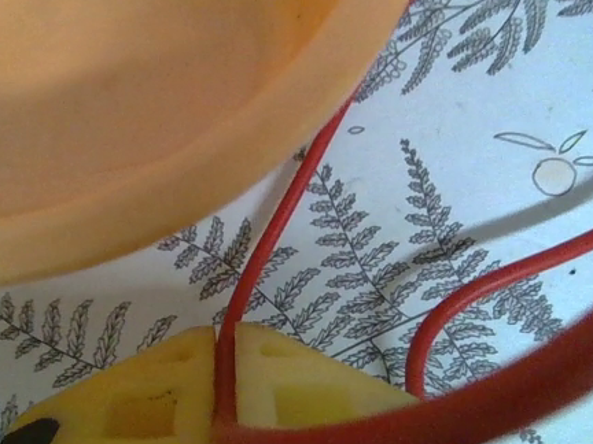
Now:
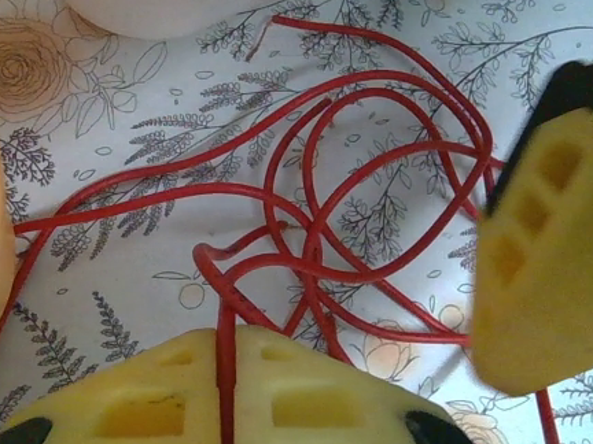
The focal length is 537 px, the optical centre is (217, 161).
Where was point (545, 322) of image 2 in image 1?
out of view
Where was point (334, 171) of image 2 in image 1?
out of view
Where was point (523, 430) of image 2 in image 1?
out of view
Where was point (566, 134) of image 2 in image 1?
out of view
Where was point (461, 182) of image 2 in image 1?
out of view
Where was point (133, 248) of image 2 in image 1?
[469, 90]
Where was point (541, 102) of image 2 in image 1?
moved
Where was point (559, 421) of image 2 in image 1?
out of view
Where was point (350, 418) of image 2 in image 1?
on the gripper
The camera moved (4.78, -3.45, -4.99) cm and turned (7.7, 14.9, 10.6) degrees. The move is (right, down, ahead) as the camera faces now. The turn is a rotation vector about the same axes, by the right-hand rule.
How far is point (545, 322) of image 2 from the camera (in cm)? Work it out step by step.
Same point in image 1: out of view, so can't triangulate
Depth by eye ≈ 10.7 cm
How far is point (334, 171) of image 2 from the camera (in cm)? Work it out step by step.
Same point in image 1: out of view, so can't triangulate
Depth by eye ≈ 19.3 cm
